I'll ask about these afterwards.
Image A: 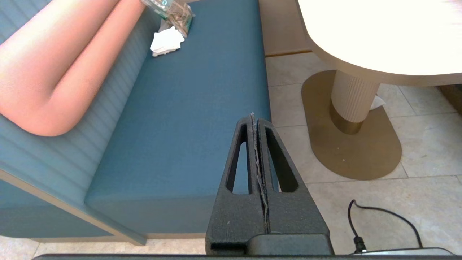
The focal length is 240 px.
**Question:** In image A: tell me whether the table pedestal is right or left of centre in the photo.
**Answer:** right

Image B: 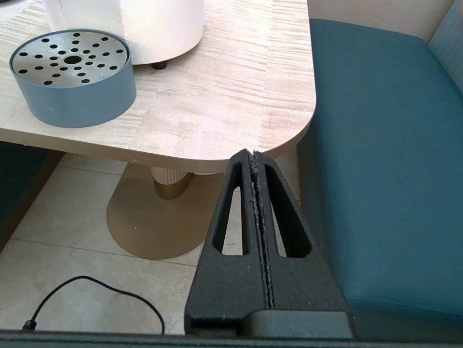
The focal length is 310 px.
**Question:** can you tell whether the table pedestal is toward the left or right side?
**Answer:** left

